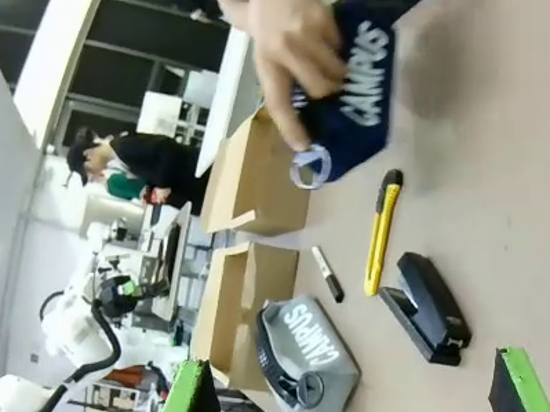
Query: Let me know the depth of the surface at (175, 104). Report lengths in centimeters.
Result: Approximately 629.2 cm
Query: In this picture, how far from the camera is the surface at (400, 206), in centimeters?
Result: Approximately 54.8 cm
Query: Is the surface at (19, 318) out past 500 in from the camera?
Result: No
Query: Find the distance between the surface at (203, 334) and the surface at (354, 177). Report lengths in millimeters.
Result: Approximately 516 mm
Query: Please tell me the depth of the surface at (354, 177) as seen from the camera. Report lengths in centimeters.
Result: Approximately 68.7 cm
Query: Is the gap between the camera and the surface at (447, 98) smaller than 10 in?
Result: No
